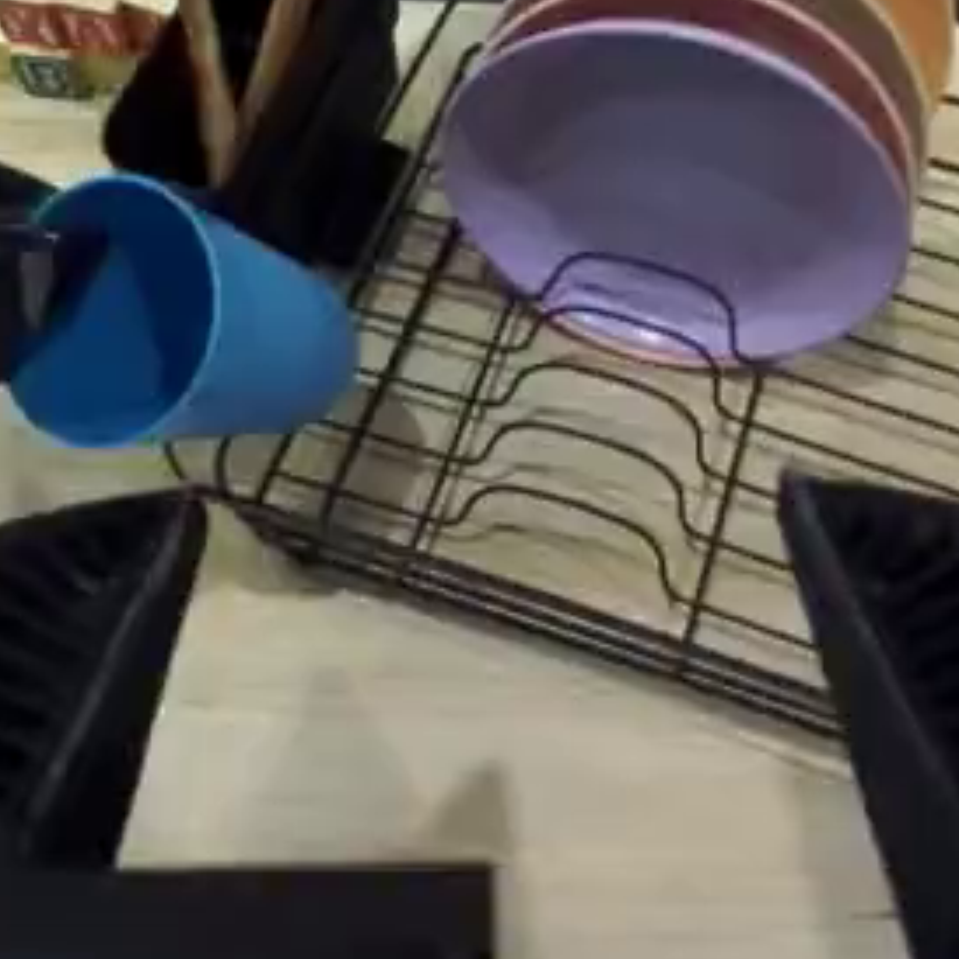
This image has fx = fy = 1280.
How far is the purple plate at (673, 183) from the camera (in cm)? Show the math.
Physical span ≈ 17.2 cm
Opposite edges: (448, 117), (900, 267)
Apparent span = √((900 − 448)² + (267 − 117)²) = 476 px
Depth = focal length × physical span ÷ apparent span = 1280 × 17.2 ÷ 476 = 46.3 cm
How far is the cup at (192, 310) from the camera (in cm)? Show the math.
Physical span ≈ 6.3 cm
Opposite edges: (173, 439), (207, 214)
Apparent span = √((207 − 173)² + (439 − 214)²) = 228 px
Depth = focal length × physical span ÷ apparent span = 1280 × 6.3 ÷ 228 = 35.4 cm
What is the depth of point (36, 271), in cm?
31.2
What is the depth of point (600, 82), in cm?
45.0
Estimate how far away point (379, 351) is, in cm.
55.1
